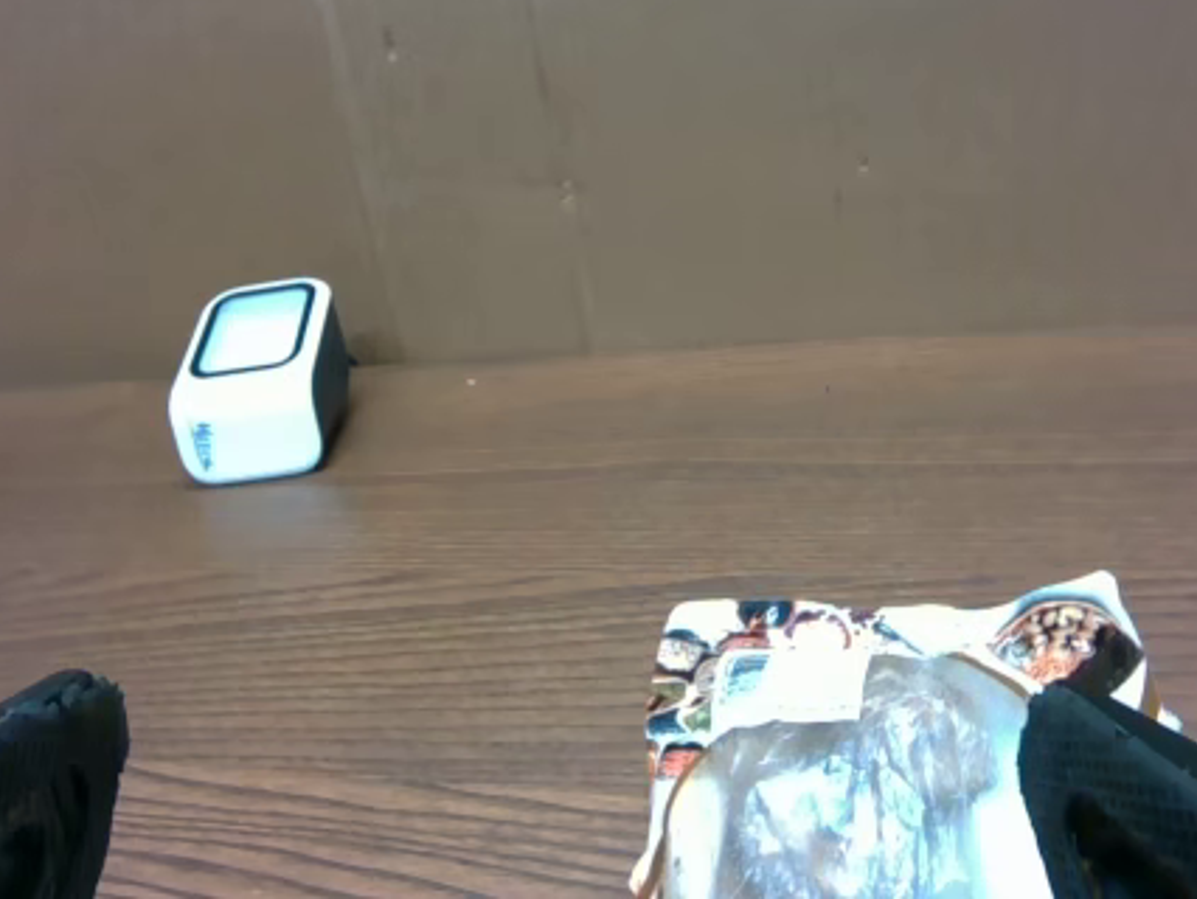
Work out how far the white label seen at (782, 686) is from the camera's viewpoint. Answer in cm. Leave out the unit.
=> 27.7
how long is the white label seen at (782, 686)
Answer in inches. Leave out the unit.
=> 1.8
